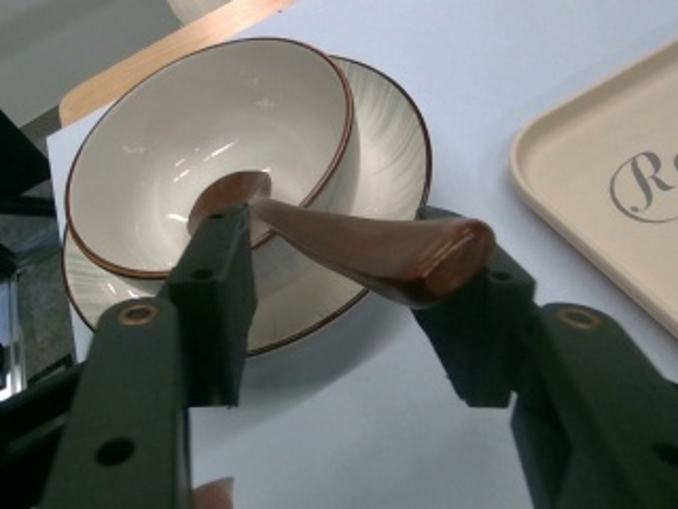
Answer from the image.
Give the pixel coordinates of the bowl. (x=208, y=145)
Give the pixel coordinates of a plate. (x=390, y=128)
